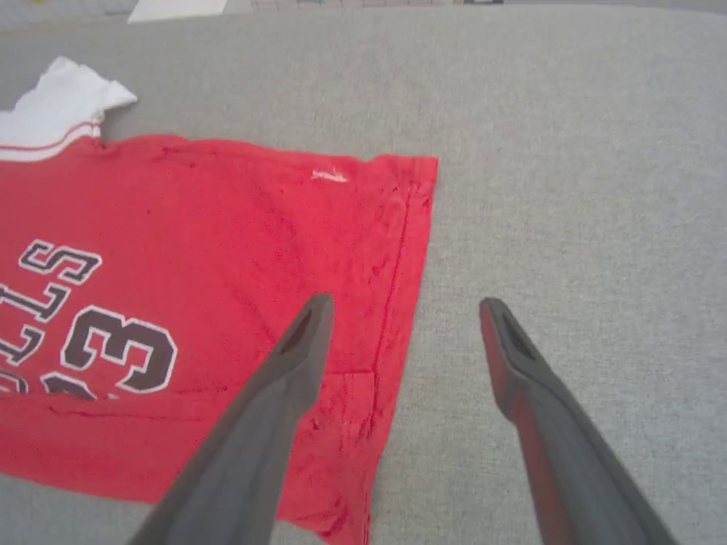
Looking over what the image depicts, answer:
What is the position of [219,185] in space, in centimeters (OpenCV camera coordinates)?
(-10.4, -6.3, 28.1)

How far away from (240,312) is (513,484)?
0.186 meters

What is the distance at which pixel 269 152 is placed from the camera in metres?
0.283

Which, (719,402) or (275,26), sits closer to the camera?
(719,402)

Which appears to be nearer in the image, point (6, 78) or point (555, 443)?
point (555, 443)

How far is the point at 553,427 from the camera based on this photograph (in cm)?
6.8

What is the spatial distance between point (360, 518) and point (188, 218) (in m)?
0.221

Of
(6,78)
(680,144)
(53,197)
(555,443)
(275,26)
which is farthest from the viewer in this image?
(6,78)

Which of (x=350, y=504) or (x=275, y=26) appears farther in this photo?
(x=275, y=26)

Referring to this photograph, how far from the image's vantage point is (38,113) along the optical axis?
357 mm

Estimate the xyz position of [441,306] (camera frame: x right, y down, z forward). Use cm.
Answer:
(4.8, 2.1, 22.5)

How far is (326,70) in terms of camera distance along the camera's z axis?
0.323m

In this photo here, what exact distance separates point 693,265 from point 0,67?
2.192 ft

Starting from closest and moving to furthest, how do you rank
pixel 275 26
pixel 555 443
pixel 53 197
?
pixel 555 443
pixel 53 197
pixel 275 26

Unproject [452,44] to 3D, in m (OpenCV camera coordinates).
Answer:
(0.078, -0.199, 0.318)

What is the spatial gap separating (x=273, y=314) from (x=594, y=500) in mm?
202

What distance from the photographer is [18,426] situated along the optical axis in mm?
243

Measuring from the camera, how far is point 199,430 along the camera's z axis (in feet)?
0.704

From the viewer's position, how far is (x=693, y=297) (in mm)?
206

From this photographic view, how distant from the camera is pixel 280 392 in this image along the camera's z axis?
0.249 feet

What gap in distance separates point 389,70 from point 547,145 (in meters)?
0.146

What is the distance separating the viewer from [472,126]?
27.3 centimetres

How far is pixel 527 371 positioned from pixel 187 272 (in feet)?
0.775
